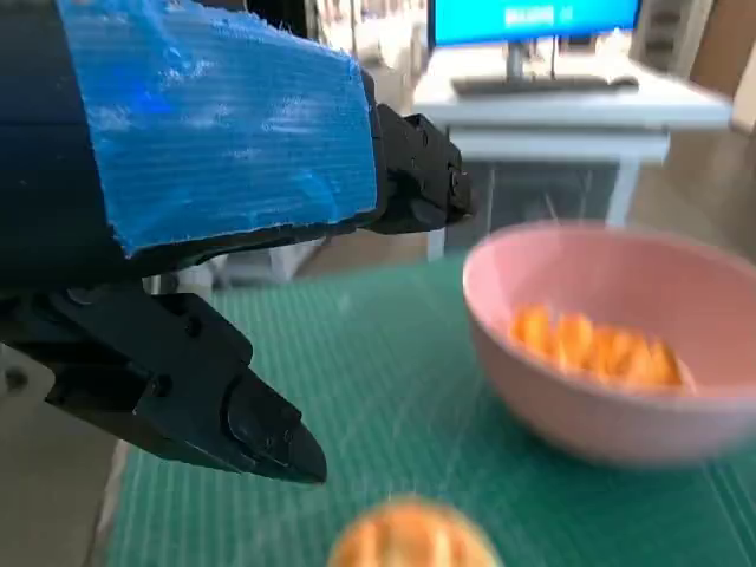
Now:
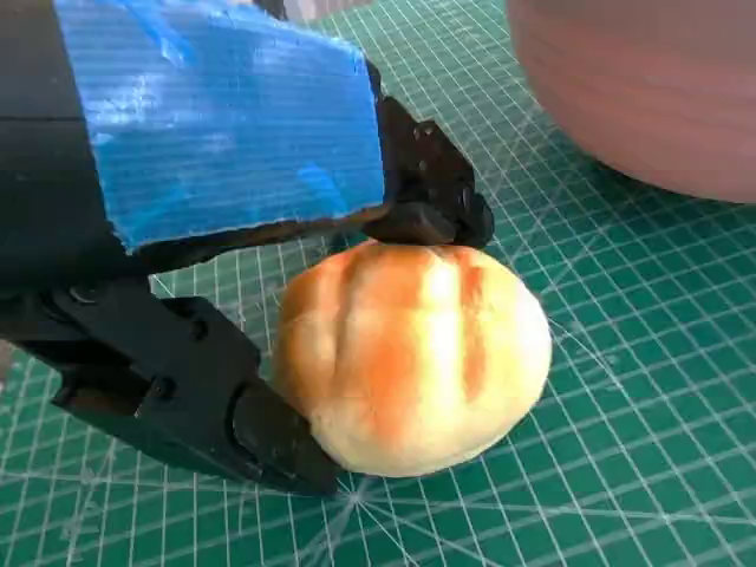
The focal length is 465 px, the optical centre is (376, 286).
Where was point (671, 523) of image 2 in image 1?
out of view
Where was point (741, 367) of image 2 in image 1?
out of view
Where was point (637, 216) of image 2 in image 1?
[545, 468]
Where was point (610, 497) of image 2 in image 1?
out of view
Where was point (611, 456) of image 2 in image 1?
out of view
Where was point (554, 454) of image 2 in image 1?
out of view
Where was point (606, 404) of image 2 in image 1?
out of view
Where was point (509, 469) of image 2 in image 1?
out of view
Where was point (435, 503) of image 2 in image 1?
out of view
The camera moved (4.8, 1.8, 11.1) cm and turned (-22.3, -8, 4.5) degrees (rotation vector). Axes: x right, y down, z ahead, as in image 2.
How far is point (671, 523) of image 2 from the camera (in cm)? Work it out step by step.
Same point in image 1: out of view, so can't triangulate
Depth ≈ 11.3 cm
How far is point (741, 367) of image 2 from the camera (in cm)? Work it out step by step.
Same point in image 1: out of view, so can't triangulate
Depth ≈ 13.3 cm
